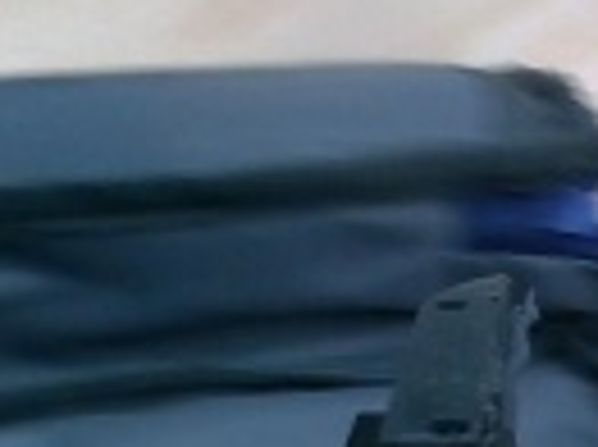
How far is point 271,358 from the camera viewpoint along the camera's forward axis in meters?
0.22

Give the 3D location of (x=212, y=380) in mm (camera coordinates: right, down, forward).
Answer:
(-17, 34, 217)

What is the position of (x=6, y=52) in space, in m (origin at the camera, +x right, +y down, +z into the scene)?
(-0.085, -0.051, 0.333)

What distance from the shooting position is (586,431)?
19.3cm

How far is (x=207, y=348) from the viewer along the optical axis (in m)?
0.22

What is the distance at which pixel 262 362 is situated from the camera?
0.713ft

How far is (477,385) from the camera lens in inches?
3.15

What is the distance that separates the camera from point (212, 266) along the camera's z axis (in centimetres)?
21.4

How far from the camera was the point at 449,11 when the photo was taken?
1.078 ft

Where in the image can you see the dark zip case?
(25,358)

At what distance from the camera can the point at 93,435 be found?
0.703ft
